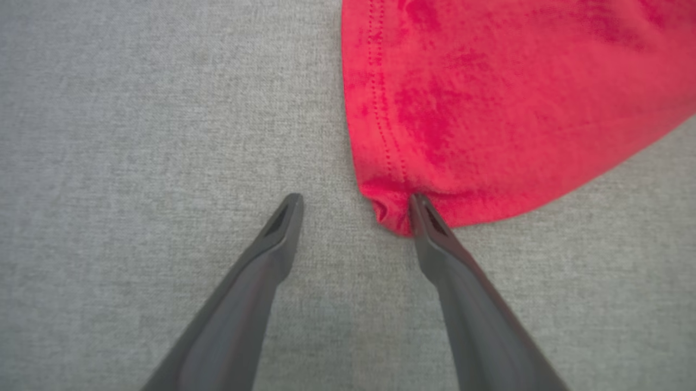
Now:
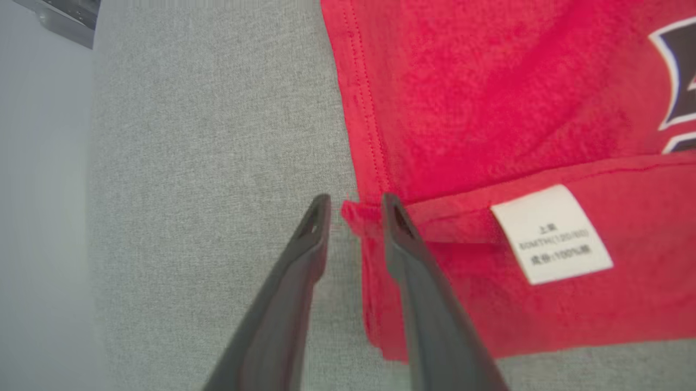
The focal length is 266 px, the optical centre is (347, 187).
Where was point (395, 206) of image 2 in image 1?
on the gripper
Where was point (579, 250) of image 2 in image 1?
out of view
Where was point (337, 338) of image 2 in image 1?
[276, 100]
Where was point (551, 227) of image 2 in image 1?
out of view
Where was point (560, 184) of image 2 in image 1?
out of view
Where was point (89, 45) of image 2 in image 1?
out of view
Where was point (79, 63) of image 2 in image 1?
out of view
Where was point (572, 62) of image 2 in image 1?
out of view
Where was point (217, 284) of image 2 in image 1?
[119, 43]
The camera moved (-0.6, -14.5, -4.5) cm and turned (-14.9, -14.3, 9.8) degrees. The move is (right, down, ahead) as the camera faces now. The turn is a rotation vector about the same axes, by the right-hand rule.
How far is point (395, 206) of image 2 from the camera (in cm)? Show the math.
Match in image 1: it moves with the camera, so can't triangulate
Depth by eye ≈ 10.1 cm
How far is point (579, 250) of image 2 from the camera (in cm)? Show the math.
Match in image 1: out of view, so can't triangulate
Depth by eye ≈ 8.6 cm
